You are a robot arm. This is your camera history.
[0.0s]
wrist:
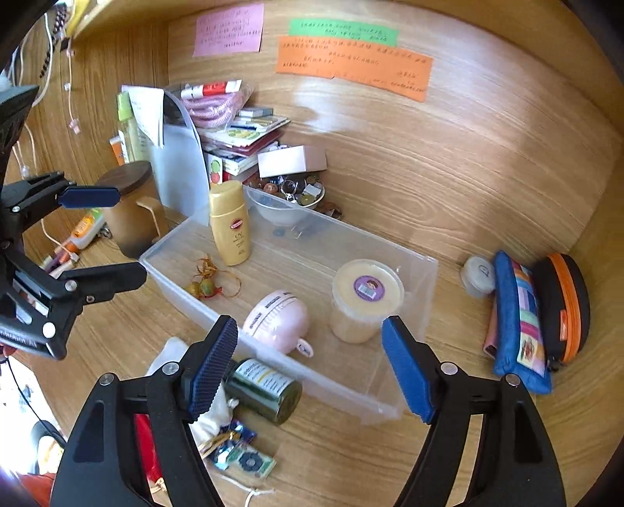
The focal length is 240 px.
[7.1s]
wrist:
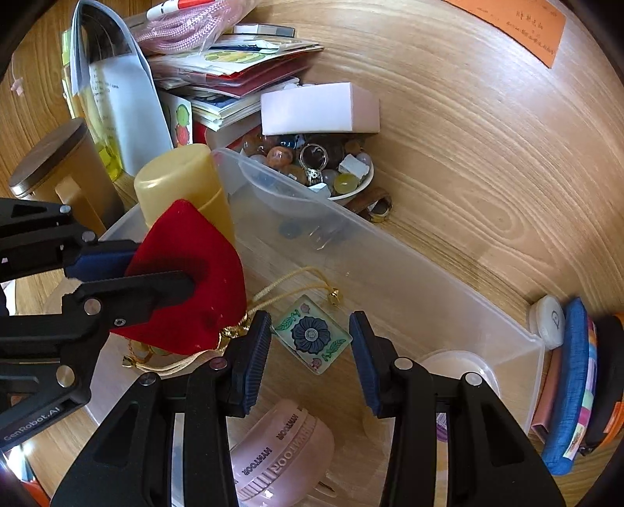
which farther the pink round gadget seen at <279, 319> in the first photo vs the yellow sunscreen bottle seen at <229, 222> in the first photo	The yellow sunscreen bottle.
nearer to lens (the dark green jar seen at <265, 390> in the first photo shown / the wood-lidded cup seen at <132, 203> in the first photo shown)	The dark green jar.
